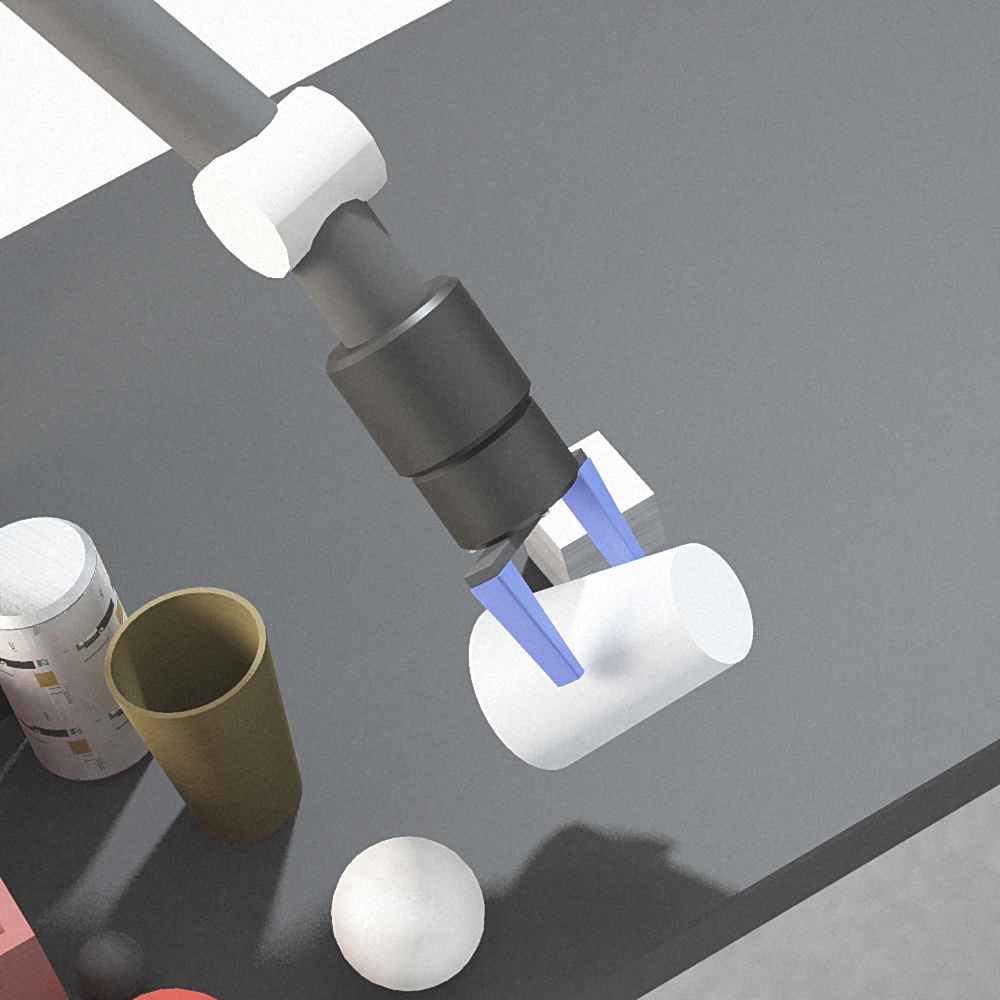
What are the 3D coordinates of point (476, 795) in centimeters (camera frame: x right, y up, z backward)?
(-1.1, -13.5, -167.7)

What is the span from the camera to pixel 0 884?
5.071 ft

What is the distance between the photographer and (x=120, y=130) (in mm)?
3160

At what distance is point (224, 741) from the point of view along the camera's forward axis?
1623 millimetres

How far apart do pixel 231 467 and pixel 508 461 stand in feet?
1.179

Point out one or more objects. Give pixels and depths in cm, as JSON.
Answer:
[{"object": "can", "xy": [62, 650], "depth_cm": 165.9}, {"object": "ball", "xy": [408, 913], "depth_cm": 156.6}]

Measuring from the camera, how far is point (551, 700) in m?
1.552

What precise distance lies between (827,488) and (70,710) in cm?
37.4

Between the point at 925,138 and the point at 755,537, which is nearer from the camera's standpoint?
the point at 755,537

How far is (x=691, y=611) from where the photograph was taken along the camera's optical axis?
1525 millimetres

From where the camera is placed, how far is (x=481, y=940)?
162.3cm

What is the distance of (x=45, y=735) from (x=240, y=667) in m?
0.103

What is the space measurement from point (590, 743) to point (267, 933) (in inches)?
7.37

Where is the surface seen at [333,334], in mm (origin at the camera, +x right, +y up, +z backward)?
(-86, 86, -1897)

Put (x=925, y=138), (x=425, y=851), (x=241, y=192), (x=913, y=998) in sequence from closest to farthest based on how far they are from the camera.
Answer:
1. (x=241, y=192)
2. (x=425, y=851)
3. (x=925, y=138)
4. (x=913, y=998)

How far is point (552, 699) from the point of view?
155.2 cm

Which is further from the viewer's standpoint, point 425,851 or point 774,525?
point 774,525

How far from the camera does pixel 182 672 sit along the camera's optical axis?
1.678 m
